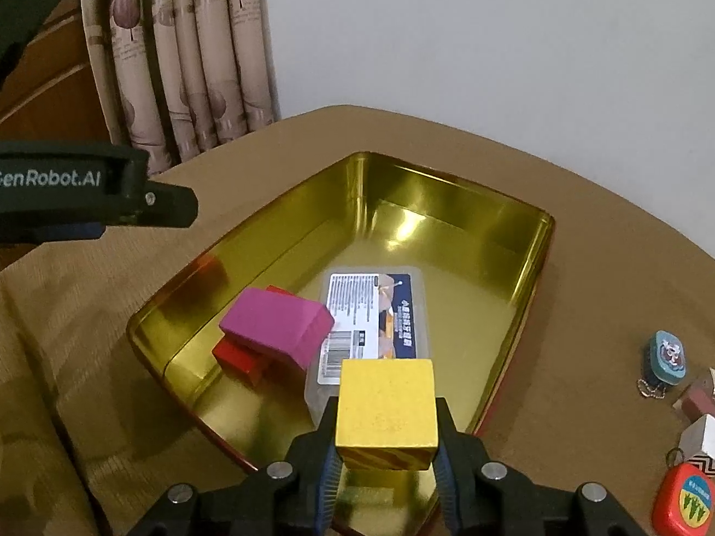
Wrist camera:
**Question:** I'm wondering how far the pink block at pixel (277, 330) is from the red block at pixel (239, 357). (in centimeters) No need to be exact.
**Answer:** around 3 cm

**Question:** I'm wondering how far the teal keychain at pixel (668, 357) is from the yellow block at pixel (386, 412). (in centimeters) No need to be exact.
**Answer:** around 20 cm

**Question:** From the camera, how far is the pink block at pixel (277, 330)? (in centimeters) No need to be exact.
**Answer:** around 15 cm

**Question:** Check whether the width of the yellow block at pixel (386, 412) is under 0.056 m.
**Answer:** yes

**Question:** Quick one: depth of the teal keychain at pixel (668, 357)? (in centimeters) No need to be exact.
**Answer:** around 17 cm

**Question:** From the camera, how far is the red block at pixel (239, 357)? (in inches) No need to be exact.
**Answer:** around 7 in

